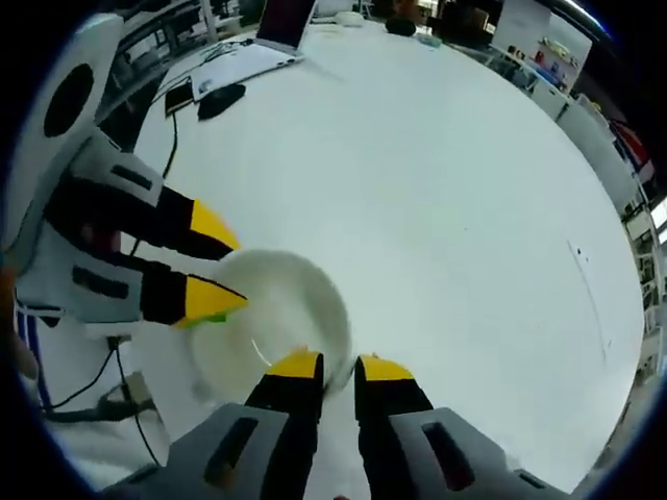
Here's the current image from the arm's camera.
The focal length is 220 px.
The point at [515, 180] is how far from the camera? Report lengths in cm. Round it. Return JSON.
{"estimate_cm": 23}
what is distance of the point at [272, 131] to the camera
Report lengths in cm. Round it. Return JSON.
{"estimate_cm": 25}
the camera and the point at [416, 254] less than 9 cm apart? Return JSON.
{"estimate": false}
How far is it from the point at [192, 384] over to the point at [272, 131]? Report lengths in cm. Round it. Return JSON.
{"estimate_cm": 31}
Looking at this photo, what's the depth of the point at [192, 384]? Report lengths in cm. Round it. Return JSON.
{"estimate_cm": 14}
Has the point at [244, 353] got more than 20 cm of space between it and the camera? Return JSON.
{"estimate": false}
